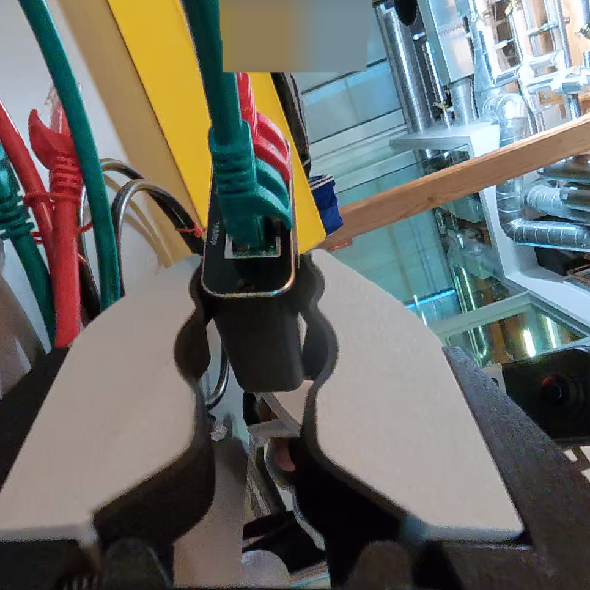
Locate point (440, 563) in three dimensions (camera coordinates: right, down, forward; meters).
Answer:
(0.018, 0.033, 0.062)

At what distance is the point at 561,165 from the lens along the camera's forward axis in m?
3.198

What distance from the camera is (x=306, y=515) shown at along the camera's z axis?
0.079 m

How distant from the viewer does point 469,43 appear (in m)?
4.830

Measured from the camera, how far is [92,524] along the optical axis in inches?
2.44

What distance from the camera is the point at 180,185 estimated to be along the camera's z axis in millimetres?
421

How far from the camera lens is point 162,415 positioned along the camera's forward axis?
7.8 cm

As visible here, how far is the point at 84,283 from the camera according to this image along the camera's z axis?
165 millimetres

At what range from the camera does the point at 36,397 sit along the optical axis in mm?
79

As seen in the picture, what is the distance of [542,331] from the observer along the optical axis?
4.335 meters
